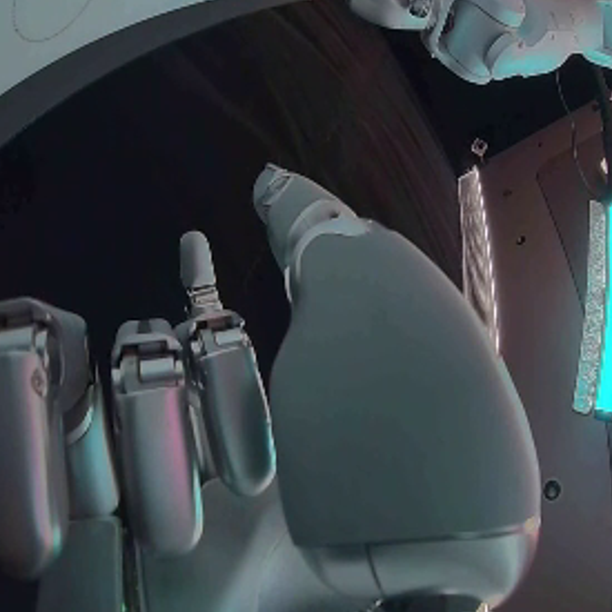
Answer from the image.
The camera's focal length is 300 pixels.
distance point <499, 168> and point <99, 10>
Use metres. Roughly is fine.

3.2 m

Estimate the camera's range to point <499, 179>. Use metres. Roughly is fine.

2.4 m

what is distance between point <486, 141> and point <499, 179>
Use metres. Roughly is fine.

0.4 m

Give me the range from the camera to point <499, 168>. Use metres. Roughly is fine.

2.5 m

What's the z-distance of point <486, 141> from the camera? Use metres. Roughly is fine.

2.6 m

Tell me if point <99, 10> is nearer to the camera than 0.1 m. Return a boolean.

false

